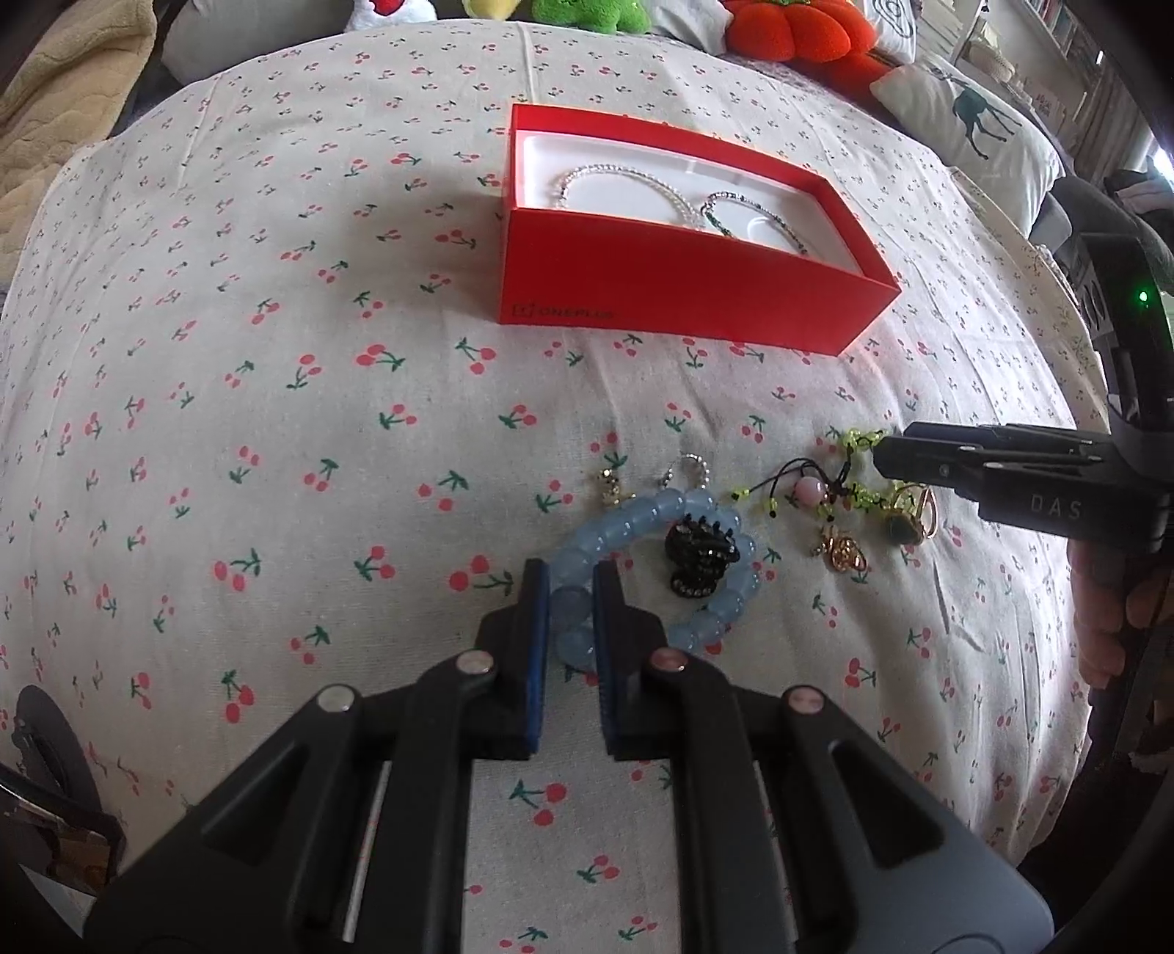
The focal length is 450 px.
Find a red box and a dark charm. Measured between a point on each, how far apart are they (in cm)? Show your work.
Red box: at (577, 269), depth ≈ 14.9 cm
Dark charm: at (698, 548), depth ≈ 13.6 cm
Offset in the image plane ≈ 10.2 cm
Depth offset = 14.9 - 13.6 = 1.3 cm
Straight-line distance = sqrt(offset in the image plane^2 + depth offset^2) = sqrt(10.2^2 + 1.3^2) = 10.3 cm
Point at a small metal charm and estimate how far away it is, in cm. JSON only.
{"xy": [841, 551], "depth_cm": 15.4}
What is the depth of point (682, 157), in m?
0.18
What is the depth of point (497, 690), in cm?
7.3
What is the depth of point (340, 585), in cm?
11.9
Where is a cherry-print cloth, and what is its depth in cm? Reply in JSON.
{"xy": [283, 452], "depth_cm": 13.0}
